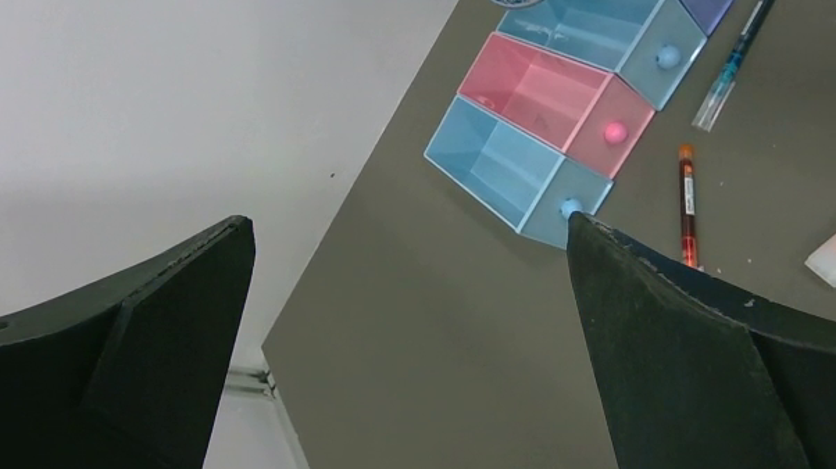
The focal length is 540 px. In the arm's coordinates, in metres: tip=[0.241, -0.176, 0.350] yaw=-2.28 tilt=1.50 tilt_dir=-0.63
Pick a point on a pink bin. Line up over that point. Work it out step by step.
Pink bin: pixel (602, 121)
Spot straight below the gripper: (797, 390)
Error right in the picture: about -0.053 m
Error up in the picture: about 0.204 m
Picture right, in the arm's axes = (cos(yaw), sin(yaw)) = (cos(-2.28), sin(-2.28)) = (-0.651, -0.759)
Picture up, in the arm's axes = (-sin(yaw), cos(yaw)) = (0.759, -0.651)
Move = error right * picture right + error up * picture up = -0.053 * (-0.651, -0.759) + 0.204 * (0.759, -0.651) = (0.189, -0.093) m
Target = tip + move = (0.241, -0.176) + (0.189, -0.093) = (0.430, -0.269) m
Length of the move = sqrt(0.189^2 + (-0.093)^2) = 0.211 m
Lined up before the move (within 0.02 m)? 0.211 >= 0.02, so no
